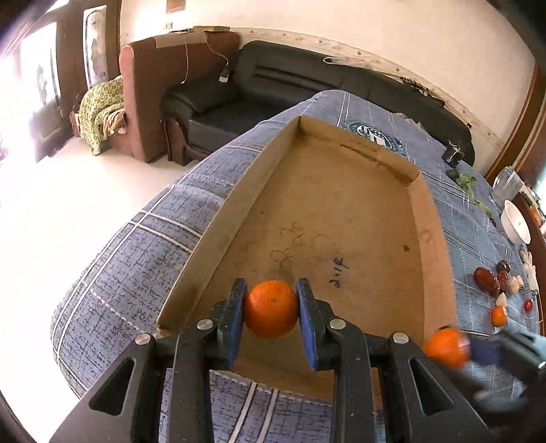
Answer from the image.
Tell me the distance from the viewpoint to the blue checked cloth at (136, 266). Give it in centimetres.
13.2 centimeters
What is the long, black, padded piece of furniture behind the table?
A sofa
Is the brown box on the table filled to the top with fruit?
No, it is mostly empty.
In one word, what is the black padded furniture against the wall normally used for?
Sitting
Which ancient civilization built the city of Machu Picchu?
The Inca civilization built Machu Picchu.
